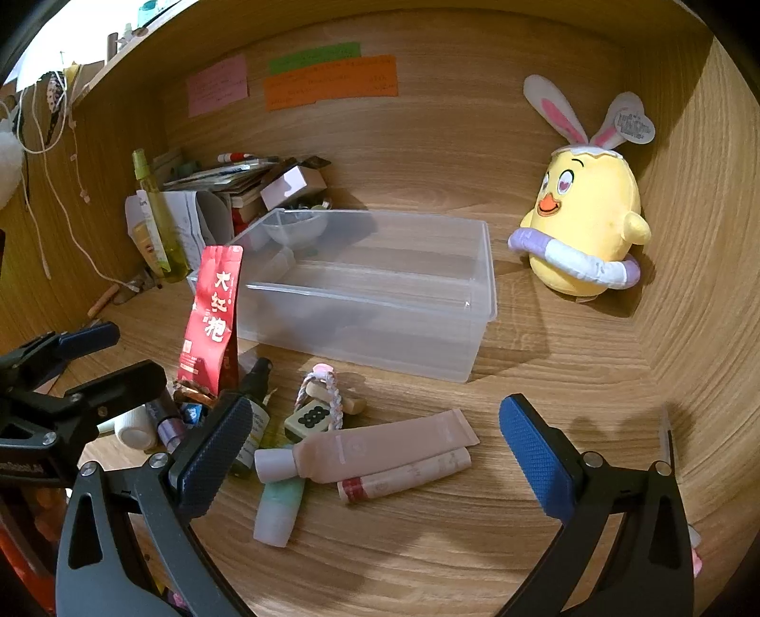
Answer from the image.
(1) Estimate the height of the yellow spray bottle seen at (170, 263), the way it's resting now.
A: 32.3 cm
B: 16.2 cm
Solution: B
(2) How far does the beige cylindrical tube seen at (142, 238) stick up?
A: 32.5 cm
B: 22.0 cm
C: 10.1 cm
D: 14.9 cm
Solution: C
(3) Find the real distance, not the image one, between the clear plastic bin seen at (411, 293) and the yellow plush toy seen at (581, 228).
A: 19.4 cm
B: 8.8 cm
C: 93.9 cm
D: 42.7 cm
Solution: A
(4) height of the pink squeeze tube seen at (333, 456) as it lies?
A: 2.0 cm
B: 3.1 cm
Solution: B
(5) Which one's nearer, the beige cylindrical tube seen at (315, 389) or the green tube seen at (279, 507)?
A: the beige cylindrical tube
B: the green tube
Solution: B
